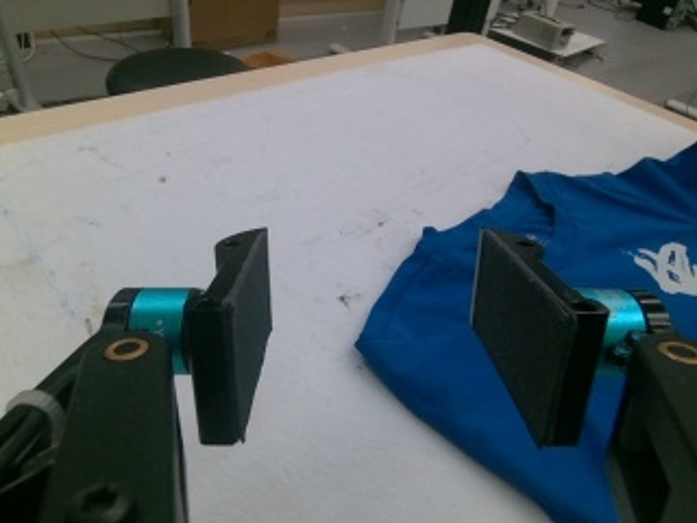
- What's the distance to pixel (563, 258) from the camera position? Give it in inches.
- 12.3 inches
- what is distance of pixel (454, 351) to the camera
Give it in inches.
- 9.3 inches
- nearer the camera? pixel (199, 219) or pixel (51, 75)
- pixel (199, 219)
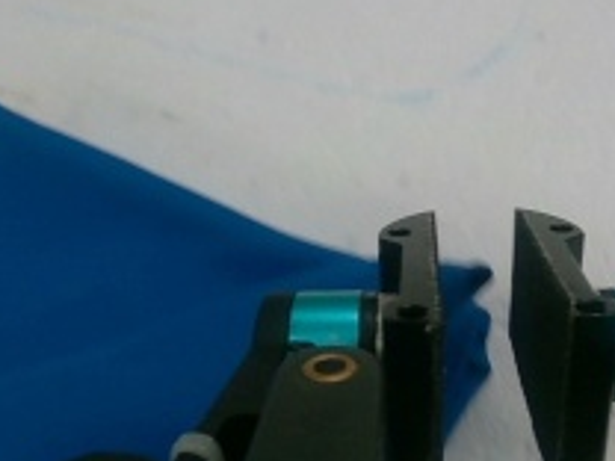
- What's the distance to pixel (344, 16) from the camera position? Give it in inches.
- 8.2 inches
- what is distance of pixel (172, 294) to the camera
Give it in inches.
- 6.5 inches
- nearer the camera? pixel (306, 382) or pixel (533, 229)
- pixel (306, 382)
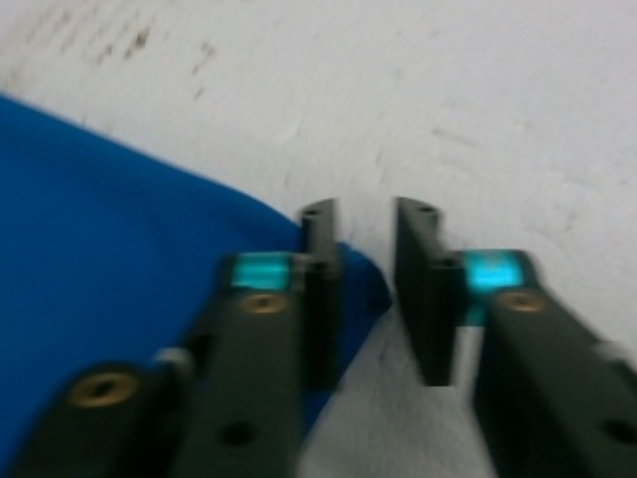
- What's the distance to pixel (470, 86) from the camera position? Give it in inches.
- 5.4 inches
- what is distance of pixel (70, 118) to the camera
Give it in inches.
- 6.3 inches
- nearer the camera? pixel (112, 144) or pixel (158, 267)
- pixel (158, 267)
